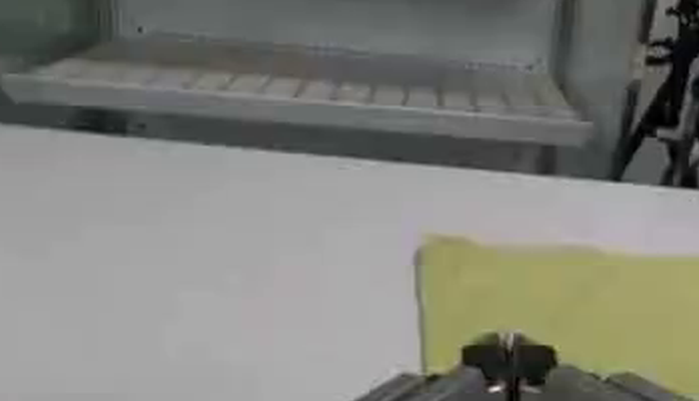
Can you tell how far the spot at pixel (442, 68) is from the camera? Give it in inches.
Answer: approximately 50.8 in
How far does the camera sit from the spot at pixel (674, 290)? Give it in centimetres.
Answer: approximately 42.4 cm
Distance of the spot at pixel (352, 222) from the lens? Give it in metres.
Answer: approximately 0.507 m
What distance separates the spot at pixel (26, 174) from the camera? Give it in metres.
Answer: approximately 0.562 m
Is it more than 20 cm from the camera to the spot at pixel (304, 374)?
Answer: yep
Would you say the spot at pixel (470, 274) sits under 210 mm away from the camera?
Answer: nope
